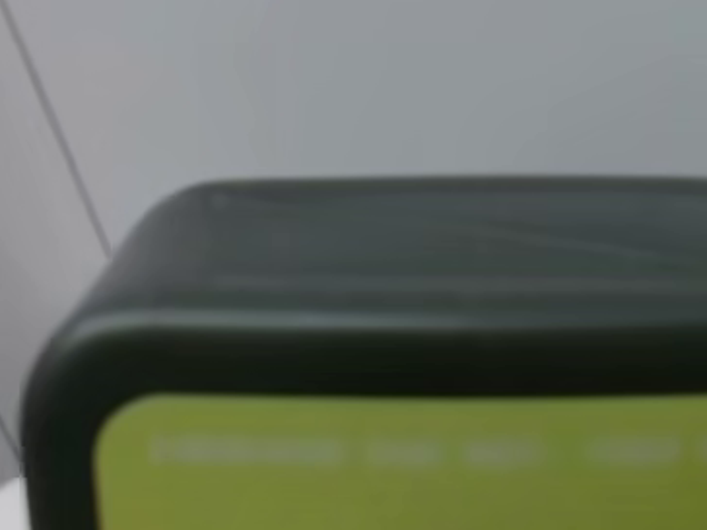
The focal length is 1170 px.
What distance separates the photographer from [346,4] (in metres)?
0.481

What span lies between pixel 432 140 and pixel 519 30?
0.208ft

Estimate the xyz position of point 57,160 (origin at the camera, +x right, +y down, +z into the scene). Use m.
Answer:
(-0.142, -0.050, 0.573)

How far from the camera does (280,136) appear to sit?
1.718ft

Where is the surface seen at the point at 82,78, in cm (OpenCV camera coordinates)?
(-12.3, -8.5, 54.4)

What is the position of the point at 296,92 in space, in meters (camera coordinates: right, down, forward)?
(-0.025, -0.075, 0.509)

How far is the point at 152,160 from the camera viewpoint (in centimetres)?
55.3

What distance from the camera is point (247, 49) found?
1.662ft

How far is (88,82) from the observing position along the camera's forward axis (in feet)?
1.783

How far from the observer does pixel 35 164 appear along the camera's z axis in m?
0.579

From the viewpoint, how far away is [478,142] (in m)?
0.492

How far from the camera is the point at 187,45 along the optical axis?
51.6 centimetres

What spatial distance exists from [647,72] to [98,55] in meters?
0.244

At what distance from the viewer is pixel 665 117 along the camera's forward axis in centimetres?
45.8

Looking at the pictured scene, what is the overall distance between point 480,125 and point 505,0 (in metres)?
0.055
